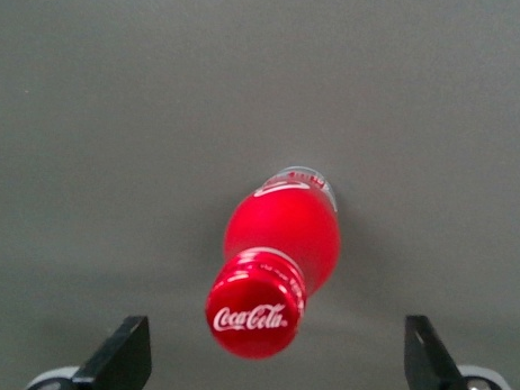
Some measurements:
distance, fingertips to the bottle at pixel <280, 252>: 0.034 metres
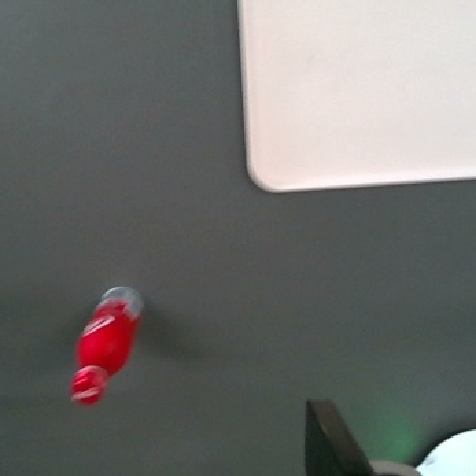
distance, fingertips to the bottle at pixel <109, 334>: 0.377 metres
